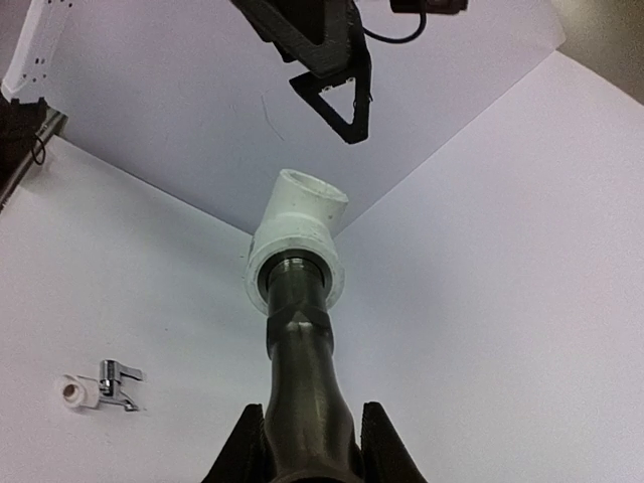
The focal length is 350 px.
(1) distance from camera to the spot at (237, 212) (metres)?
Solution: 0.851 metres
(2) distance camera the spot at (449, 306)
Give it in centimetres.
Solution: 65.5 centimetres
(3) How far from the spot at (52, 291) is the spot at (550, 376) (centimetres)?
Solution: 79.2 centimetres
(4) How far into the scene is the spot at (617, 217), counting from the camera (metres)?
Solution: 0.451 metres
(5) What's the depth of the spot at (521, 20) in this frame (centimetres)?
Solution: 58.3 centimetres
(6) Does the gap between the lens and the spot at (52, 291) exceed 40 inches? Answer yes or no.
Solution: No
